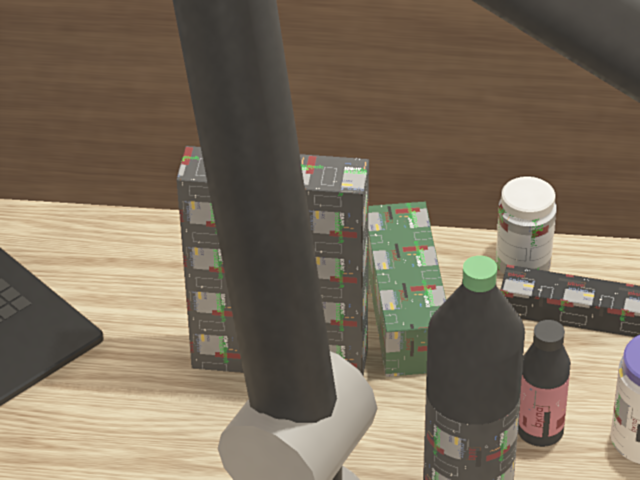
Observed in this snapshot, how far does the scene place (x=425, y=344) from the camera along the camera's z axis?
2.103 m

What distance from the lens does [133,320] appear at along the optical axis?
2197 millimetres

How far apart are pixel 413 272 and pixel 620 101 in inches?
20.23

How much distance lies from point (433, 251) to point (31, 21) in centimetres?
67.2

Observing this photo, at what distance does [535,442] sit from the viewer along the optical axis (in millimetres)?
2054

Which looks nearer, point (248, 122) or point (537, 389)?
point (248, 122)

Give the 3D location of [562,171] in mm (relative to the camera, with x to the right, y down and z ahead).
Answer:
(310, -88, 2618)

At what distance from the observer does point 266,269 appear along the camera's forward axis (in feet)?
5.611

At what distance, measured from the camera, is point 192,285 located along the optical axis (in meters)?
2.059

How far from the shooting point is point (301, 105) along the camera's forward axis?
259.1 cm

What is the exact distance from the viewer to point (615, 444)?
204.3 cm

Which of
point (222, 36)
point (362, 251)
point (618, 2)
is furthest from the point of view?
point (362, 251)

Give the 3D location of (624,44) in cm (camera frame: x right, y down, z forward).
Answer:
(20.5, -13.2, 137.9)

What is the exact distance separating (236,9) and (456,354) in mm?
428

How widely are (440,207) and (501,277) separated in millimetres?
452

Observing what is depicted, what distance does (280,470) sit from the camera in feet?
6.026

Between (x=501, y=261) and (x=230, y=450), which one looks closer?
(x=230, y=450)
